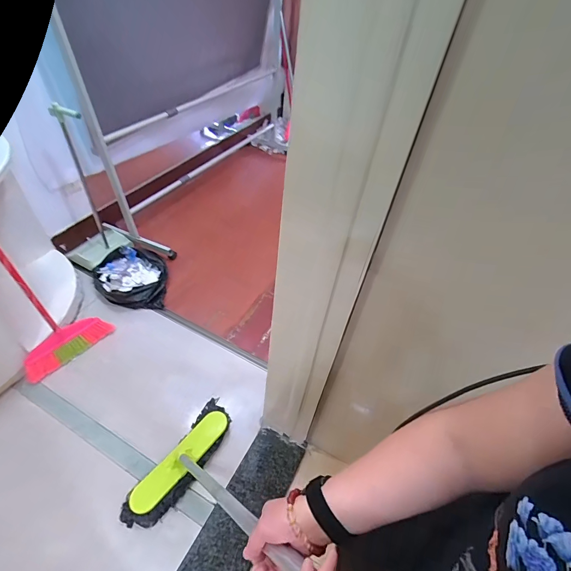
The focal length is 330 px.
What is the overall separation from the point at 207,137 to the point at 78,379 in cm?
197.0

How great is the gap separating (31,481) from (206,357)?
68.5cm

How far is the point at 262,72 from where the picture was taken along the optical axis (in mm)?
2087

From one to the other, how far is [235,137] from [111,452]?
7.403 feet

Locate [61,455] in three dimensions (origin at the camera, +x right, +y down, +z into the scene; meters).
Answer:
(-0.766, 0.582, 1.125)

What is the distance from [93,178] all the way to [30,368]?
84.4 cm

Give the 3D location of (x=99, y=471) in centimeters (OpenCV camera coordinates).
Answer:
(-61.6, 61.6, 108.6)

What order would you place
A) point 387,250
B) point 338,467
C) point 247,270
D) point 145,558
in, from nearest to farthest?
point 387,250
point 145,558
point 338,467
point 247,270

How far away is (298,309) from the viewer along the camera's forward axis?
81.1cm

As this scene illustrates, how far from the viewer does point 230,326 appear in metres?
1.541

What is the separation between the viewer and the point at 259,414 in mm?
1244

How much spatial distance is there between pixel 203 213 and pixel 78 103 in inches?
26.67

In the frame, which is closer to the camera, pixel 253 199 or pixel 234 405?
pixel 234 405

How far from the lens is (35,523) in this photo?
101.2 centimetres

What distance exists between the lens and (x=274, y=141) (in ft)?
7.462

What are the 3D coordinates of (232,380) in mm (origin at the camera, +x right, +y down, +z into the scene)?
(-221, 398, 1380)

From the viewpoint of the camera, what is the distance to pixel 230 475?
43.18 inches

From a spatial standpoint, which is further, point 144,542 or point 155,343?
point 155,343

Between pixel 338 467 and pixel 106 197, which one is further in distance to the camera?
pixel 106 197

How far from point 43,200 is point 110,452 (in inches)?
43.57

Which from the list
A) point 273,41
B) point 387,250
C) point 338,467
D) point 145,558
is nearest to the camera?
point 387,250

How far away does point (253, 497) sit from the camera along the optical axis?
3.499ft

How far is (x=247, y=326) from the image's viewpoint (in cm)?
148.6
